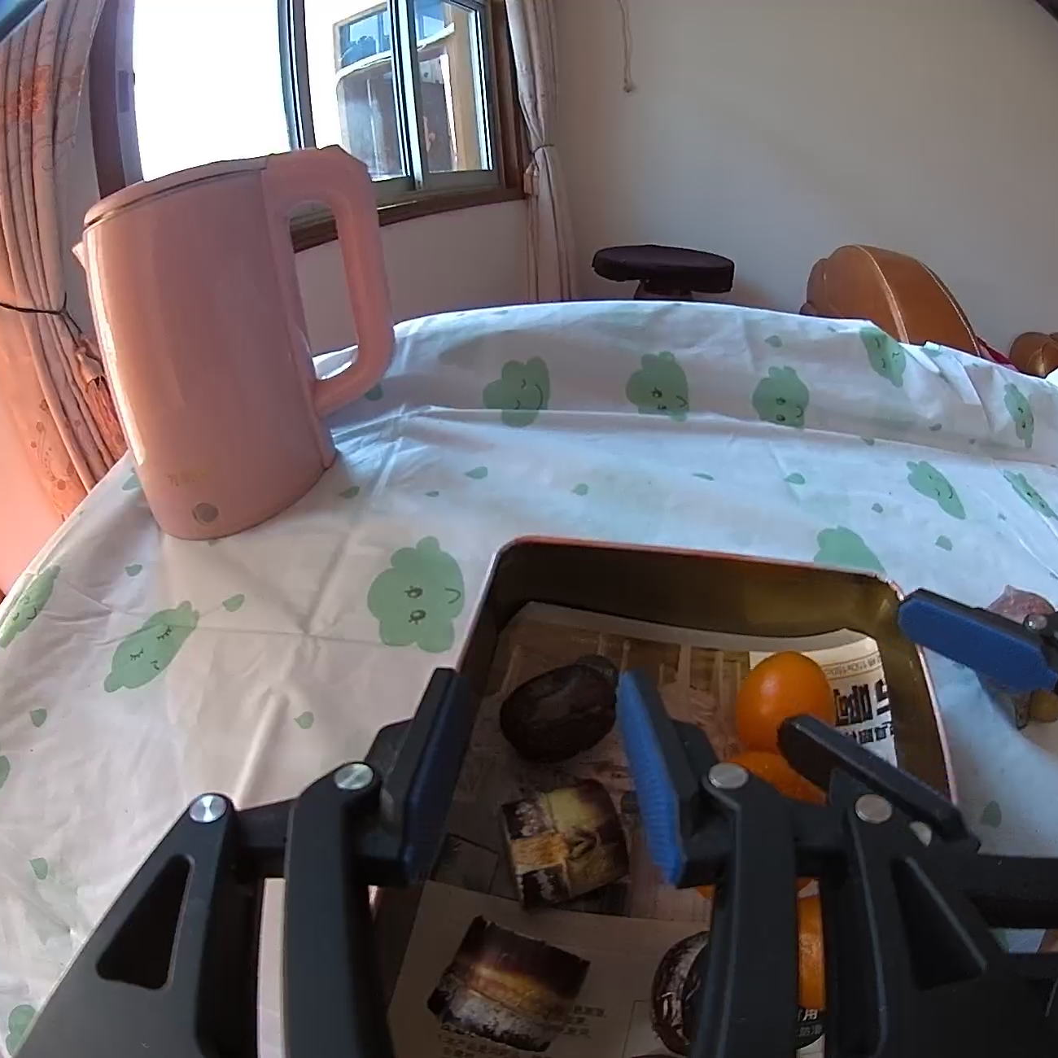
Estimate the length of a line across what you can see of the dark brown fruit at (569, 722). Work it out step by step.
Physical span ~ 2.9 cm
Endpoints: (545, 670), (583, 752)
Apparent span = sqrt((583 - 545)**2 + (752 - 670)**2) = 90 px
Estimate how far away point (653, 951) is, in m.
0.108
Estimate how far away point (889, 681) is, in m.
0.140
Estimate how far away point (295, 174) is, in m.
0.181
